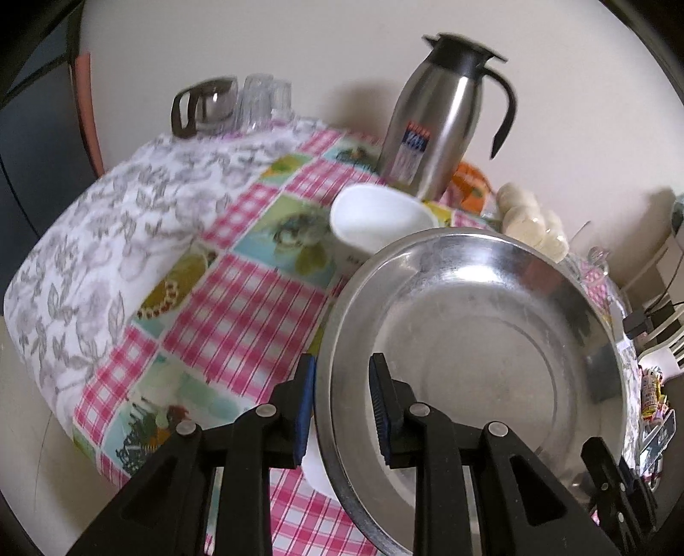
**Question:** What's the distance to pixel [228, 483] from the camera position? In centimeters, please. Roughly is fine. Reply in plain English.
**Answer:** From the lens, pixel [228, 483] is about 5cm away.

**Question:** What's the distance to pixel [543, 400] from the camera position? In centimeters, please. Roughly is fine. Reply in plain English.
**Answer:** From the lens, pixel [543, 400] is about 14cm away.

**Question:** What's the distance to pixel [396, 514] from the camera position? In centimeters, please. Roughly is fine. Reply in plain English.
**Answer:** From the lens, pixel [396, 514] is about 9cm away.

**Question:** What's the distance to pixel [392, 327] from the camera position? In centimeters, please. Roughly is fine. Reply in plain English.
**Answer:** From the lens, pixel [392, 327] is about 15cm away.

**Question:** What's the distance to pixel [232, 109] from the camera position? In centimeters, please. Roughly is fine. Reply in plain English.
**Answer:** From the lens, pixel [232, 109] is about 38cm away.

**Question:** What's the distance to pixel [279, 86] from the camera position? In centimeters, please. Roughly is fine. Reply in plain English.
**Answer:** From the lens, pixel [279, 86] is about 40cm away.

